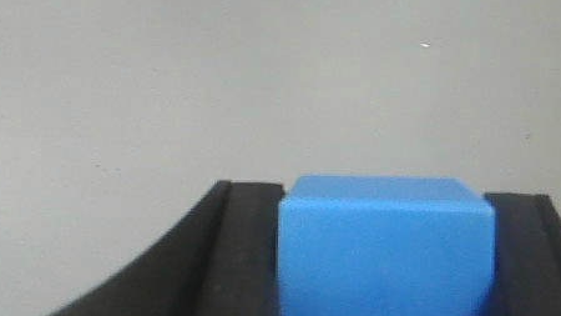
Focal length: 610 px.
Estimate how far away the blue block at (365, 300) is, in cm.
11.5
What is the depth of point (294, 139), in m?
1.209
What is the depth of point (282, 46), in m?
1.320
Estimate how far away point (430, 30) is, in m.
1.406
